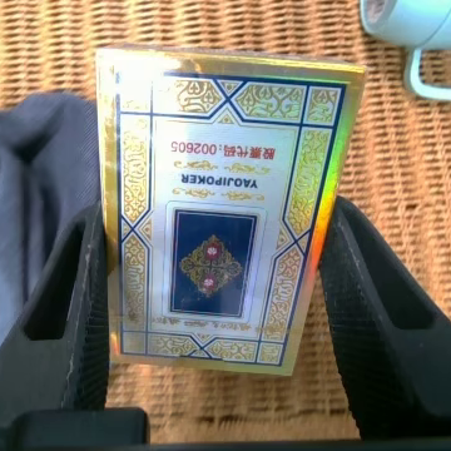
Query: Estimate the card box's real width, not how big it looks in the image.
1) 95 millimeters 2) 57 millimeters
Result: 2
Query: Please report the distance between the lens and the card box.
1) 93 millimeters 2) 183 millimeters
Result: 1
